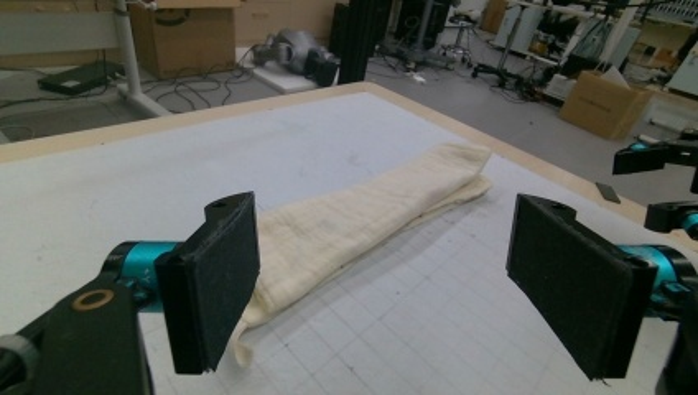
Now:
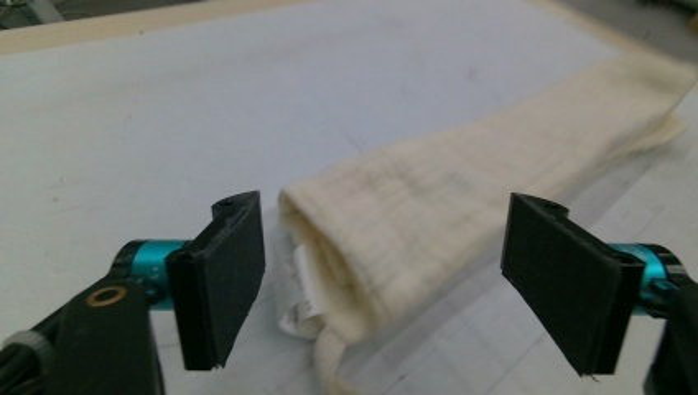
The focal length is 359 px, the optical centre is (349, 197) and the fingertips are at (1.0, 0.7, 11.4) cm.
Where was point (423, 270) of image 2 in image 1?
[299, 277]
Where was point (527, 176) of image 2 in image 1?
[372, 218]
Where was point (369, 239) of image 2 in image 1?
[263, 260]
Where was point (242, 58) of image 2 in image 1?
[182, 157]
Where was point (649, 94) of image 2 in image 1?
[465, 164]
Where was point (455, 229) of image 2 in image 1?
[322, 252]
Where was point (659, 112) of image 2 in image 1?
[468, 175]
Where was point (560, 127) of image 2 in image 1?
[400, 187]
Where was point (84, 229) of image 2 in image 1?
[63, 275]
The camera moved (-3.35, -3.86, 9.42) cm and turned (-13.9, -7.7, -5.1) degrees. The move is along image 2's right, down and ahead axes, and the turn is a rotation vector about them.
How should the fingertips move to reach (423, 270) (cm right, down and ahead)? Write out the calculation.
Match in image 1: (299, 277)
Lens distortion: small
With the camera's turn undone = (299, 277) rotated by (13.9, 7.7, 5.1) degrees = (345, 186)
Parallax in y = 186 - 270 = -84 px
Pixels from centre = 186 - 197 = -11 px
Depth = (focal length * move down - pixels from centre * move ahead) / parallax = (359 * (-3.86) - (-11) * 9.42) / (-84) = (-1385.74 - (-103.62)) / (-84) = -1282.12 / (-84) = 15.3 cm
Right of the camera = (x - centre x) * depth / focal length = (423 - 349) * 15.3 / 359 = 3.2 cm
Down from the camera = (y - centre y) * depth / focal length = (270 - 197) * 15.3 / 359 = 3.1 cm
Offset = (right, down, depth) - fingertips = (3.2, 3.1, 15.3) - (1.0, 0.7, 11.4) = (2.2, 2.4, 3.9) cm
Would the fingertips close on that exact spot? no
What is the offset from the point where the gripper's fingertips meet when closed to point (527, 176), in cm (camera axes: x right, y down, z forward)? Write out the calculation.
Match in image 1: (372, 218)
Lens distortion: small
With the camera's turn undone = (372, 218) rotated by (13.9, 7.7, 5.1) degrees = (424, 134)
Parallax in x = 424 - 527 = -103 px
Pixels from centre = 424 - 349 = 75 px
Depth = (focal length * move right - pixels from centre * move ahead) / parallax = (359 * (-3.35) - 75 * 9.42) / (-103) = (-1202.65 - 706.5) / (-103) = -1909.15 / (-103) = 18.5 cm
Right of the camera = (x - centre x) * depth / focal length = (527 - 349) * 18.5 / 359 = 9.2 cm
Down from the camera = (y - centre y) * depth / focal length = (176 - 197) * 18.5 / 359 = -1.1 cm
Offset = (right, down, depth) - fingertips = (9.2, -1.1, 18.5) - (1.0, 0.7, 11.4) = (8.2, -1.8, 7.1) cm
Would the fingertips close on that exact spot? no
